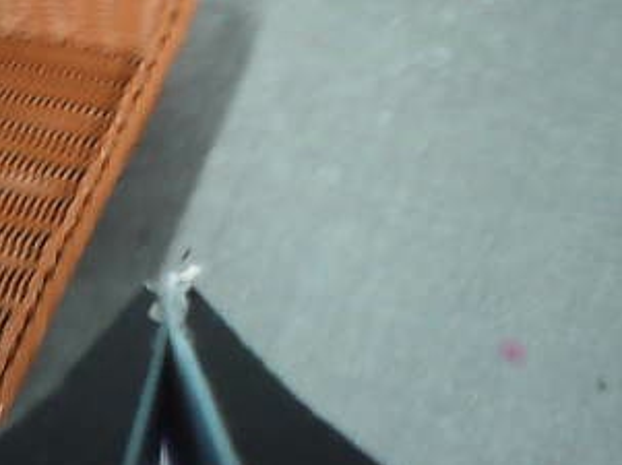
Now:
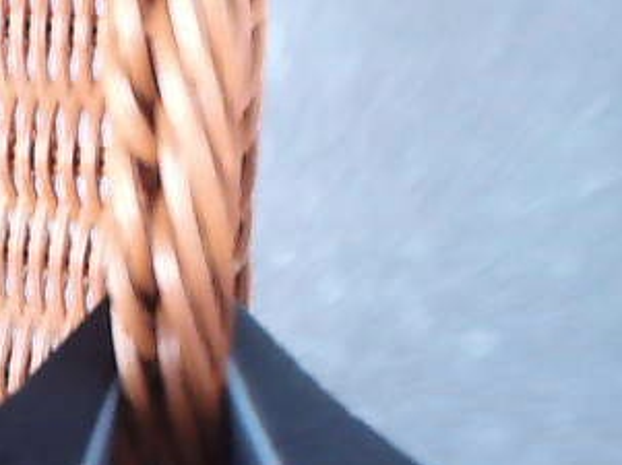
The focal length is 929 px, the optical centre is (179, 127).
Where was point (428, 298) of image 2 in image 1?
[281, 150]
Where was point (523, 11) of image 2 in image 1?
out of view
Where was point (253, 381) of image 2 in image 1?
on the gripper
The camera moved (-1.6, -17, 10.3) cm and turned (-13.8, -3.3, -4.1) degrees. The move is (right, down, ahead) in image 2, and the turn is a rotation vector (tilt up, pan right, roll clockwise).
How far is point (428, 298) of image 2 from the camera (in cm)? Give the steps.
In image 1: (281, 150)
Lens distortion: small
With the camera's turn undone = (281, 150) rotated by (13.8, 3.3, 4.1) degrees = (345, -68)
Parallax in y = -68 - 298 = -366 px
Pixels from centre = -68 - 127 = -195 px
Depth = (focal length × move down - pixels from centre × move ahead) / parallax = (929 × (-17) - (-195) × 10.3) / (-366) = (-15793 - (-2008.5)) / (-366) = -13784.5 / (-366) = 37.7 cm
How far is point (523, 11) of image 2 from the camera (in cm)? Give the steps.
In image 1: out of view, so can't triangulate
Estimated depth ≈ 41.7 cm
